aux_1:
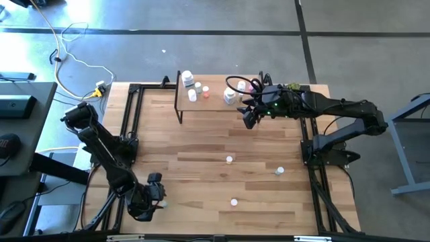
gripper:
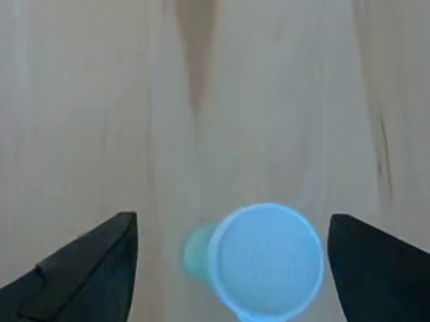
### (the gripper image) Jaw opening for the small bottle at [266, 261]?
That'd be about 2.6 cm.

